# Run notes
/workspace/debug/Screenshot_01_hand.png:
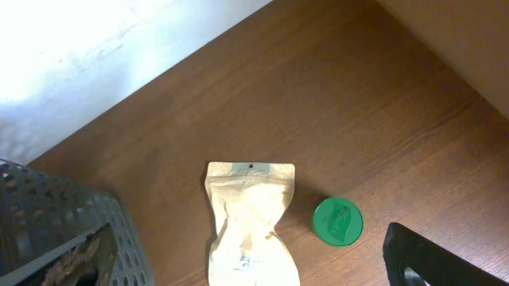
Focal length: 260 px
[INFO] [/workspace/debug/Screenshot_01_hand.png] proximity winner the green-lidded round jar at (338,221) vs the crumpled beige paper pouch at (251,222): the green-lidded round jar
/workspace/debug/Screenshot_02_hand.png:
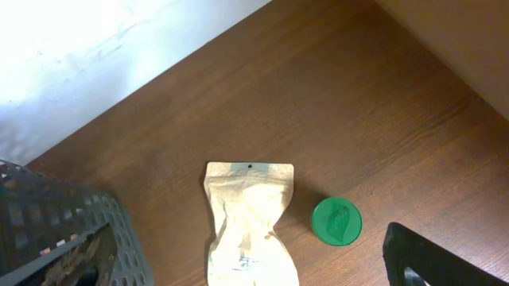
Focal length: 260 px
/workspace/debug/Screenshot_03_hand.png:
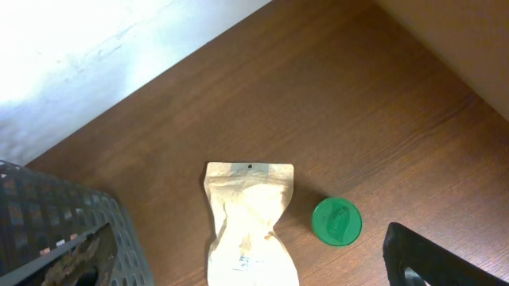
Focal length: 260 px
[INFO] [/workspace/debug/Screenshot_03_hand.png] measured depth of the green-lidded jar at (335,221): 347 millimeters
